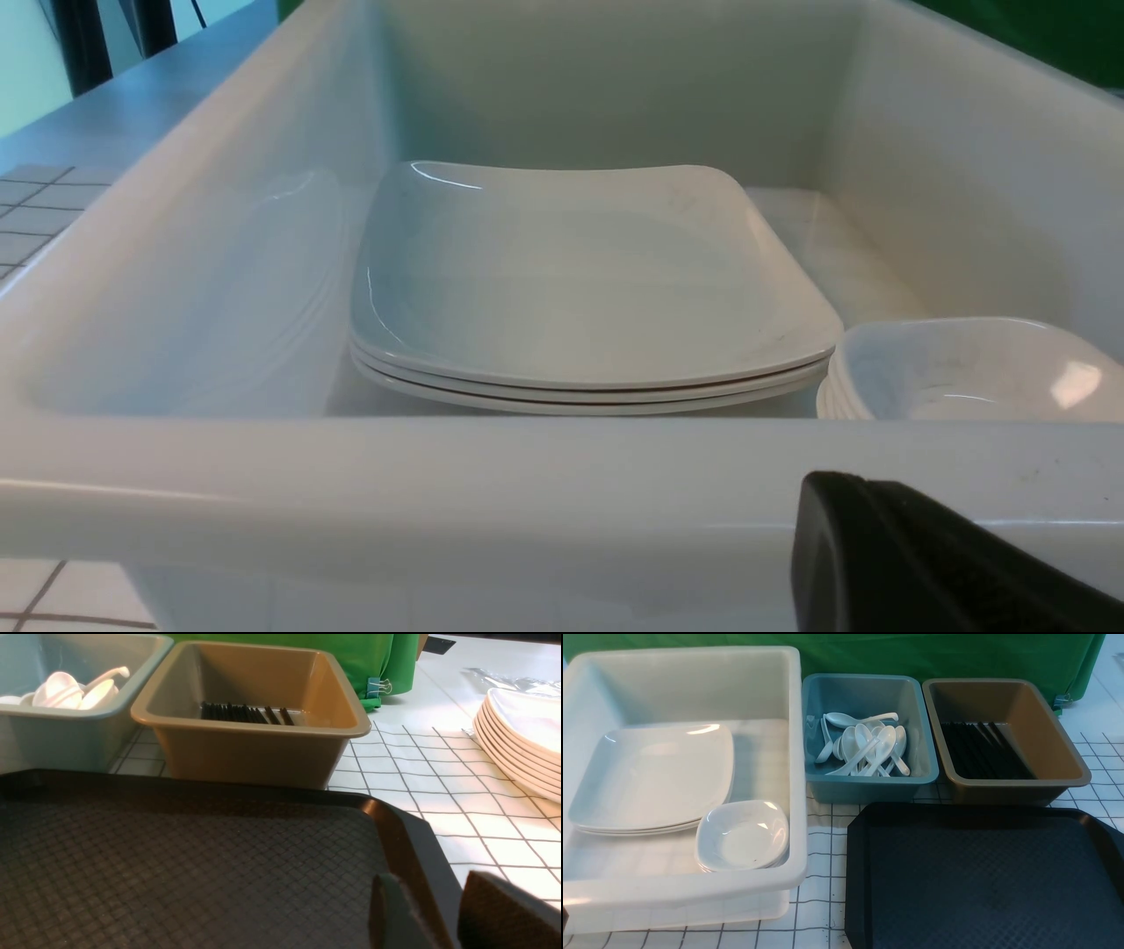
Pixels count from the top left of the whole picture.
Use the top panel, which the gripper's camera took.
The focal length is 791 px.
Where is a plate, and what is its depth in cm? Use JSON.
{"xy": [571, 271], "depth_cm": 45.4}
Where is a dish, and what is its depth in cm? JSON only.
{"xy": [967, 369], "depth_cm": 34.6}
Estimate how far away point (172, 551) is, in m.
0.136
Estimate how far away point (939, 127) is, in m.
0.468
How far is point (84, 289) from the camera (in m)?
0.189
